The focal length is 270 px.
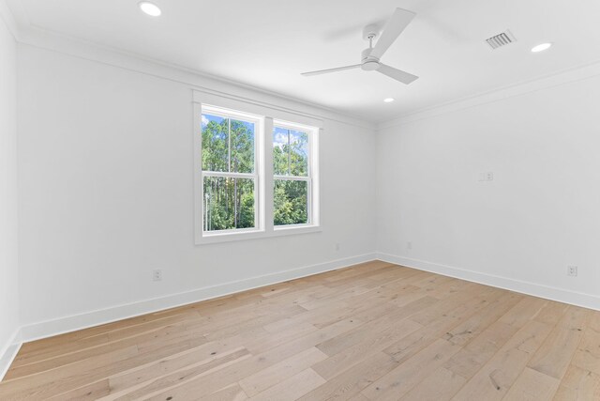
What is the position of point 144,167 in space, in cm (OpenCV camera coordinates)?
(-159, -34, 276)

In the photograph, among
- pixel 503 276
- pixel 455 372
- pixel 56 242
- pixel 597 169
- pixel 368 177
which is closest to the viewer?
pixel 455 372

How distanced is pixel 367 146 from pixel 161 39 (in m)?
3.61

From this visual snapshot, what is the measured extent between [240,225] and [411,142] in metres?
3.14

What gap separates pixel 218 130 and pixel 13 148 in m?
1.85

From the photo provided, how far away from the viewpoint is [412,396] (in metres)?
1.63

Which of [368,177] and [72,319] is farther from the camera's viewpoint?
[368,177]

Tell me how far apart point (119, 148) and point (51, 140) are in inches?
19.4

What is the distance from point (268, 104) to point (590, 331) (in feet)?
13.3

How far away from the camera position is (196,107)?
3.07 m

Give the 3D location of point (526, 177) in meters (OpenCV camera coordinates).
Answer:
(2.80, -0.29, 3.34)

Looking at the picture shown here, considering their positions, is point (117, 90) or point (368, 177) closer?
point (117, 90)

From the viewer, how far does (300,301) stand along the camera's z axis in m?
3.08

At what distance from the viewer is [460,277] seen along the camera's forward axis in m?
3.91

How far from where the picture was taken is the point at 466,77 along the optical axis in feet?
10.4

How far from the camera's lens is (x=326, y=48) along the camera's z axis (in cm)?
253

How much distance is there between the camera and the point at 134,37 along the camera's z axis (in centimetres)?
237

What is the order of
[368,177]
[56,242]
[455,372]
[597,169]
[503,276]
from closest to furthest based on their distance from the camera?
[455,372] → [56,242] → [597,169] → [503,276] → [368,177]

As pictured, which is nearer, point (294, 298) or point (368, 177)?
point (294, 298)

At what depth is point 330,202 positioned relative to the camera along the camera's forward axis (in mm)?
4426

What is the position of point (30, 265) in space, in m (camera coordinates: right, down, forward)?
(-2.25, 0.54, 2.25)

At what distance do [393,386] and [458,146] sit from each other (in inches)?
136

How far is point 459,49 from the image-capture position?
2.54m
